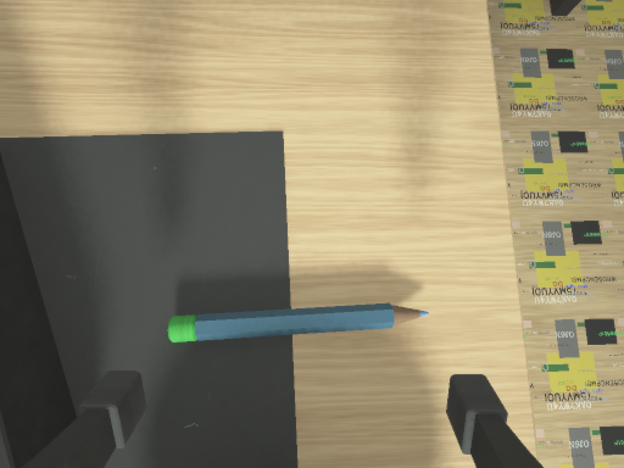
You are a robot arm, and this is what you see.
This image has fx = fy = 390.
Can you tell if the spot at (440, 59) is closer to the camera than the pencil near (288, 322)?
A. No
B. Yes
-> A.
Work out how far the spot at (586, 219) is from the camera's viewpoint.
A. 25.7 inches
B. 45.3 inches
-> B.
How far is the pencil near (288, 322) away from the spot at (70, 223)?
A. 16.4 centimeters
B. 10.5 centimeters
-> B.
